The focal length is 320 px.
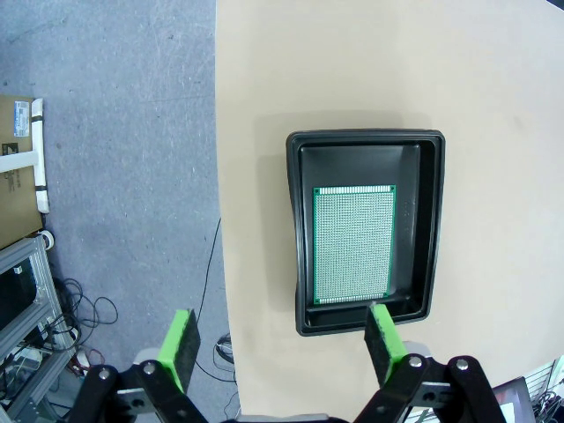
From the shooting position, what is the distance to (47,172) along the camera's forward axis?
3.688 feet

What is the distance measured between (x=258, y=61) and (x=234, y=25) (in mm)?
39

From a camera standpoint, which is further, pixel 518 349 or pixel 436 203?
pixel 518 349

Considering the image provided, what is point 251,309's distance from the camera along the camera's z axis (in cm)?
30.0

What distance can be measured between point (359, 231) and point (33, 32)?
1598 millimetres

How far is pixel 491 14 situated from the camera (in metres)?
0.255

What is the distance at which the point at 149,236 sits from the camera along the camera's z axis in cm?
123.3

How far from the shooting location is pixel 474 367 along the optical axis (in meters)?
0.083

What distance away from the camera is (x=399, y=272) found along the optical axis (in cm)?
30.5

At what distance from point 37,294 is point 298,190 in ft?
4.837

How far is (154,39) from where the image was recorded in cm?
102.7

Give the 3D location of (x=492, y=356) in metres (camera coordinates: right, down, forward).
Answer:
(0.328, 0.211, 0.374)

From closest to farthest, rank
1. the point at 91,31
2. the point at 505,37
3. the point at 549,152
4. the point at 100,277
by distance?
the point at 505,37 < the point at 549,152 < the point at 91,31 < the point at 100,277

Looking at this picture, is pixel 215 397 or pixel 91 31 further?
pixel 215 397

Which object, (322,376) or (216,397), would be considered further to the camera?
(216,397)

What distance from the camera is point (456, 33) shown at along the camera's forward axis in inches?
10.16

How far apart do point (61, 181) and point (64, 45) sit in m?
0.596

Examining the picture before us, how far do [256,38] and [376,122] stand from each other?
13.0 cm

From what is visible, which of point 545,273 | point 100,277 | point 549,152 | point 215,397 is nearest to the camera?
point 549,152

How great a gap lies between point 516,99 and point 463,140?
109mm

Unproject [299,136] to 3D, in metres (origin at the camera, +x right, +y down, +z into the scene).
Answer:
(0.018, -0.064, 0.244)

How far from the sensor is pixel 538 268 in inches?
13.62

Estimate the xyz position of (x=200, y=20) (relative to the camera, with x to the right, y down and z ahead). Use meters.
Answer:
(-0.290, -0.749, 1.026)
